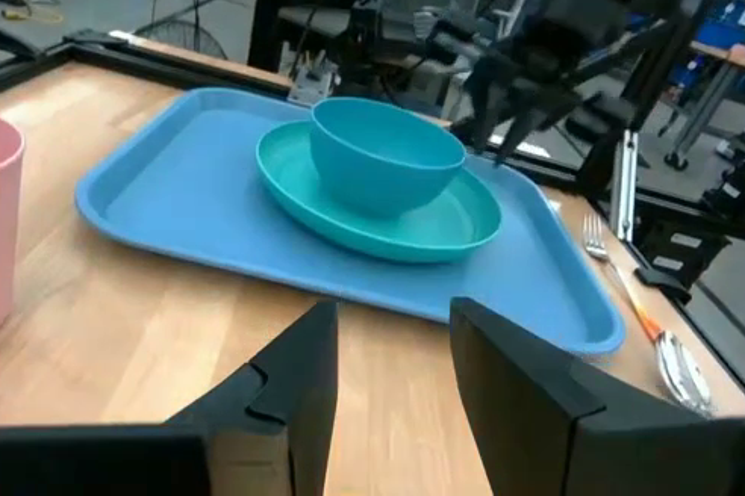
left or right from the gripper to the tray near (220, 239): Left.
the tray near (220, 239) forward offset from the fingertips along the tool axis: 27.3 cm.
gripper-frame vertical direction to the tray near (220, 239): Down.
